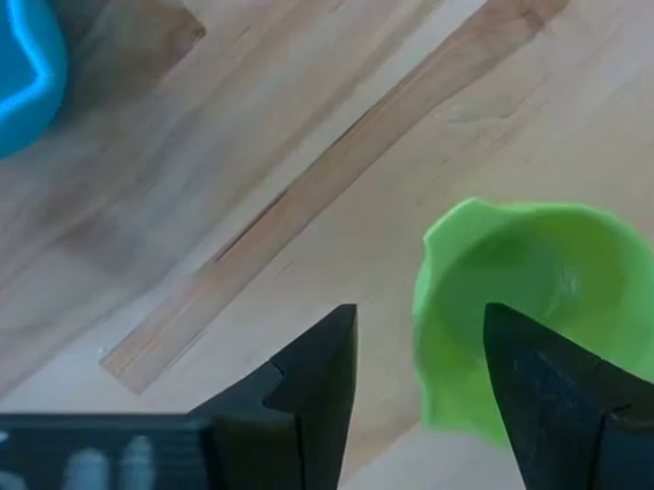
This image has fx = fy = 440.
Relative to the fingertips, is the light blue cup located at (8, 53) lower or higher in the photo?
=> Higher.
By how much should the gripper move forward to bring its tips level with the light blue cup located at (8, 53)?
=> 1.0 inches.
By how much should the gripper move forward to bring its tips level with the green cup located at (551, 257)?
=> 1.0 inches.
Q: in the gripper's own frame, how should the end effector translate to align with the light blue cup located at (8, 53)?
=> Left 4.2 inches, then up 2.5 inches.
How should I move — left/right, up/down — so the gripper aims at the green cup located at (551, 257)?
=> Right 1.5 inches, then up 0.3 inches.
